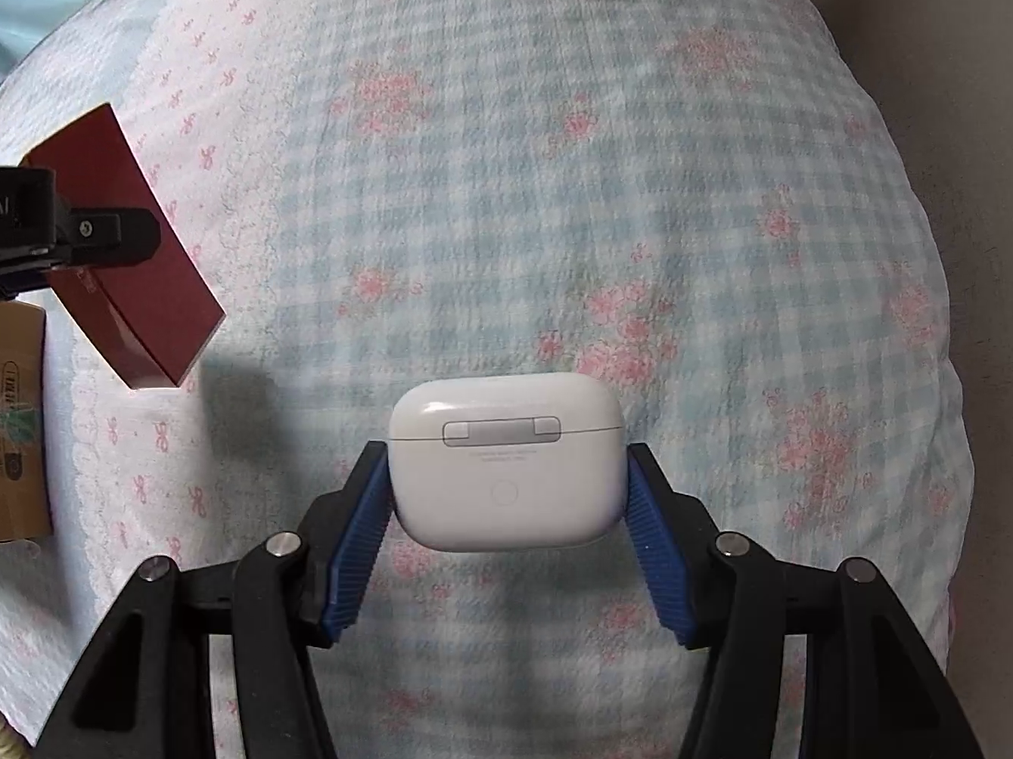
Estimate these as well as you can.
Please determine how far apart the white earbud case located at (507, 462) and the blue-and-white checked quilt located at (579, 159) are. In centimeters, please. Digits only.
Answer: 13.5
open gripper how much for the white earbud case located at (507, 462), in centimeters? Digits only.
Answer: 5.6
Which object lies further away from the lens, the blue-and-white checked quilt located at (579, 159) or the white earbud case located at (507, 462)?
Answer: blue-and-white checked quilt
